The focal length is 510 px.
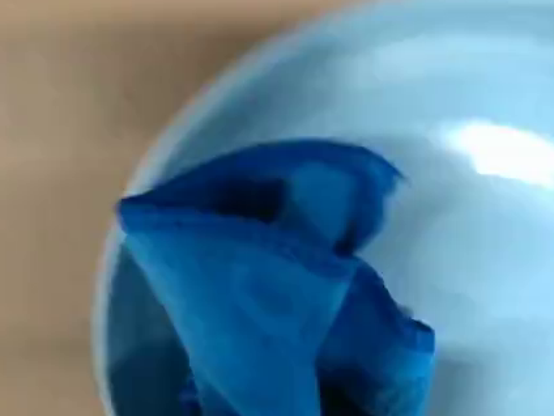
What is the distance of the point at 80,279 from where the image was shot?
166 millimetres

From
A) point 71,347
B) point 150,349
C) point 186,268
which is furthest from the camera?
point 71,347

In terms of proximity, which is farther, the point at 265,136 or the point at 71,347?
the point at 71,347

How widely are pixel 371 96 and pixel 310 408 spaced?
0.248ft

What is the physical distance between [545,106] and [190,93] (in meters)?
0.09

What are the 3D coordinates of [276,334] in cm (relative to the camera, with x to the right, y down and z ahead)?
(0.0, 2.7, 10.7)

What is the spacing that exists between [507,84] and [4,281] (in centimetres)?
16.3

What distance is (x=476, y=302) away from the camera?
14.0 cm

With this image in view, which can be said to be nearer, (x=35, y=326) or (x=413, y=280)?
(x=413, y=280)

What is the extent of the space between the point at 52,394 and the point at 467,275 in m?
0.14

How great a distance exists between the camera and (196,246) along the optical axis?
0.10 m

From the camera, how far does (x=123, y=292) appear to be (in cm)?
14.1

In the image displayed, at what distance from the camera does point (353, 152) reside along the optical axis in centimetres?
13.2

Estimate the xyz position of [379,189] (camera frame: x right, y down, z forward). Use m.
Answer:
(0.028, -0.005, 0.135)

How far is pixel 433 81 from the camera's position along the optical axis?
122 mm

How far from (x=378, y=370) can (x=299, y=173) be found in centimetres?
5.8

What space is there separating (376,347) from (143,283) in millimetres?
67

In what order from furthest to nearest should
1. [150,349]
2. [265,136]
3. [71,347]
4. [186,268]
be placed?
[71,347]
[150,349]
[265,136]
[186,268]

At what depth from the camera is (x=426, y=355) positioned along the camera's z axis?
13.6cm

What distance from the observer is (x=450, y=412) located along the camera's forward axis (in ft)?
0.49

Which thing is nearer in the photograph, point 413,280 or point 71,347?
point 413,280

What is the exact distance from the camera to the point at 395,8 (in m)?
0.10

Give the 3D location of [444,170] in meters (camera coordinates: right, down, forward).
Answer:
(0.045, -0.010, 0.133)
